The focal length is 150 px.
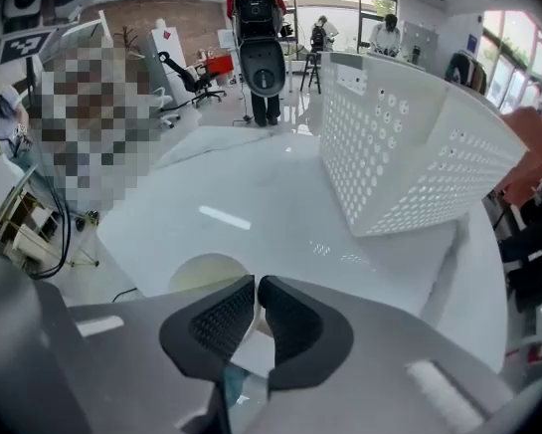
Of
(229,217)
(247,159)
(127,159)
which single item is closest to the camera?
(229,217)

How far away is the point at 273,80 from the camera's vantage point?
31.17 inches

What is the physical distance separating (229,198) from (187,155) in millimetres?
214

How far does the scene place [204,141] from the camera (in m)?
0.380

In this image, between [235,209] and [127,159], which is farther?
[127,159]

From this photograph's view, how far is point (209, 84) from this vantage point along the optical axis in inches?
74.47

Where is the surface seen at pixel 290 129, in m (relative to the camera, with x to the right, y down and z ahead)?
(0.200, -0.837, 1.308)

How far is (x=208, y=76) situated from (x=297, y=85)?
68.41 inches

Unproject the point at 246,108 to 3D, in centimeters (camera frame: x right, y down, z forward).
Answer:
(-32.3, -143.7, 169.8)

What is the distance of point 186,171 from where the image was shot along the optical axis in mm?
310

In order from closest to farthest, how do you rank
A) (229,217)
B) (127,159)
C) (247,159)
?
(229,217) → (247,159) → (127,159)

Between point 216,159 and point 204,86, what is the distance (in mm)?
2739

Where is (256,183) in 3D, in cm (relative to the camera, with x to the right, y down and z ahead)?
(-2.8, -6.2, 27.5)

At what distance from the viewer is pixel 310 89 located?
217.2 cm

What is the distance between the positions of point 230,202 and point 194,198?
7.6 centimetres

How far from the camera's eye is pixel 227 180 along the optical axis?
285mm

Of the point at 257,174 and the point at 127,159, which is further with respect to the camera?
the point at 127,159

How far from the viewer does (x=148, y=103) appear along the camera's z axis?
1.176m

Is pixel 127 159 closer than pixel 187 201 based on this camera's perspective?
No

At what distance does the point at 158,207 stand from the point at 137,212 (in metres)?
0.057

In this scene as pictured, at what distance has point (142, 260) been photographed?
200 mm

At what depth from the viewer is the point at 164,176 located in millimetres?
306

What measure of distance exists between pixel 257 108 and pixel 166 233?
1470 mm
